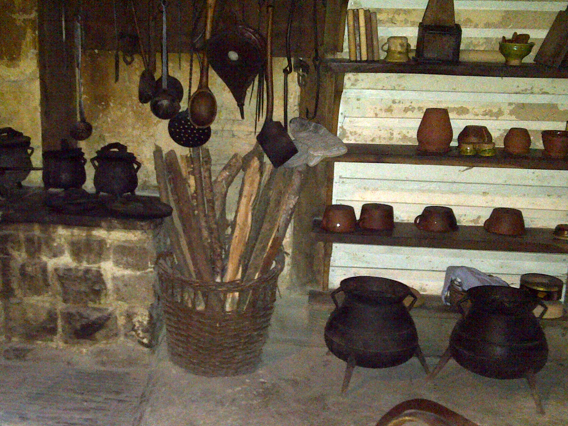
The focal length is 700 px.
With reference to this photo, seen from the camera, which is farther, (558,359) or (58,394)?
(558,359)

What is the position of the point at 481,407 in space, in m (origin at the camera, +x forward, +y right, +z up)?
(3.58, 0.98, -0.97)

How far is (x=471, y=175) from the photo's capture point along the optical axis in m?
4.27

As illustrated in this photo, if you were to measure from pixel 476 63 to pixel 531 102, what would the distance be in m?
0.54

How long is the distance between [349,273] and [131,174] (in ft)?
4.83

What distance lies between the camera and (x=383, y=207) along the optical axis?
160 inches

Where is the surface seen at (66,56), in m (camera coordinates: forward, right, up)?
(4.00, -1.26, 0.91)

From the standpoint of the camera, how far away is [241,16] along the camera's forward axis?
3962 mm

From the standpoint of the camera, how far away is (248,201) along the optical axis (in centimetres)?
379

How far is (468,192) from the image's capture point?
4.30 meters

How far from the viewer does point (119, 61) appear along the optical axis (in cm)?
401

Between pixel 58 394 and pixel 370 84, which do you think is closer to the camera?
pixel 58 394

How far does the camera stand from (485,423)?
3.41 metres

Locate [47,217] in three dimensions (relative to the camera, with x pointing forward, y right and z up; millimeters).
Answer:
(3670, -1264, -21)

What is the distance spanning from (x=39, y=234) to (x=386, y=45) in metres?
2.16

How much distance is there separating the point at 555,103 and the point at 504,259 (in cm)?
95

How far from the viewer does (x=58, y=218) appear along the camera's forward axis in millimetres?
3650

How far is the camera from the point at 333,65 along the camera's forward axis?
377 cm

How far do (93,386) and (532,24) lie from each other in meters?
3.08

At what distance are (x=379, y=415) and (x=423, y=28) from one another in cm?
200
